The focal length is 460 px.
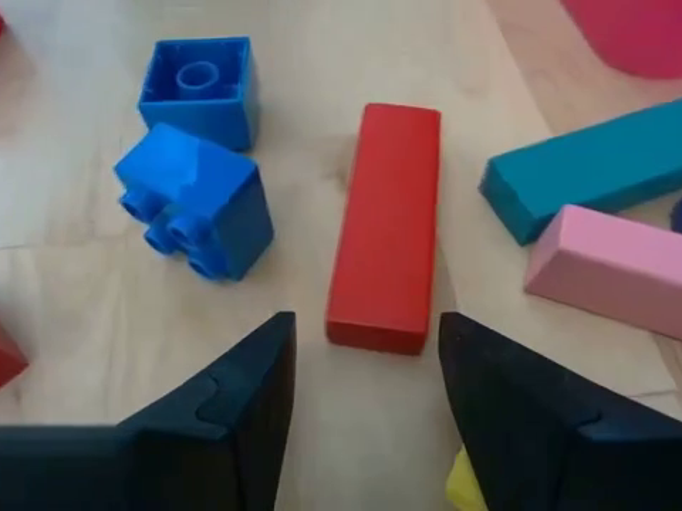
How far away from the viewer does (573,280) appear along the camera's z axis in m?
0.116

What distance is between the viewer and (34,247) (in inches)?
5.33

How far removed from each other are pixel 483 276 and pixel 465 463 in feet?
0.168

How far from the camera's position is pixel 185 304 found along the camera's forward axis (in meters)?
0.126

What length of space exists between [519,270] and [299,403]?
7.1 cm

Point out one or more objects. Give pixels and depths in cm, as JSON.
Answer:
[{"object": "teal bar", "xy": [611, 162], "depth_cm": 13.2}, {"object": "pink bar", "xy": [661, 270], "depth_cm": 10.5}, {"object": "red bar", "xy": [384, 224], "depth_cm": 12.0}]

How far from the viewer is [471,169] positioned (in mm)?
149

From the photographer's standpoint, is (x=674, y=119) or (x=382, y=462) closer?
(x=382, y=462)

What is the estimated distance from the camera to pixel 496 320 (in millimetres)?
123

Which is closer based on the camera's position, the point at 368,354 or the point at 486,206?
the point at 368,354

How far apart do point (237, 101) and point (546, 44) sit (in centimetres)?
12.4

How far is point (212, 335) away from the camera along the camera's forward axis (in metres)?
0.121

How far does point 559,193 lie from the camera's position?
0.417 feet

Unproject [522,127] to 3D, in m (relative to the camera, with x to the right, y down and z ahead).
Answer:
(0.061, -0.044, 0.159)

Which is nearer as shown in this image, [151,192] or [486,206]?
[151,192]

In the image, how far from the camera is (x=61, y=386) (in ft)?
0.374

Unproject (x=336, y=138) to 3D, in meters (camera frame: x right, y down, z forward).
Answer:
(-0.002, -0.040, 0.156)

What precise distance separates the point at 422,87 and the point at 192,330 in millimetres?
117
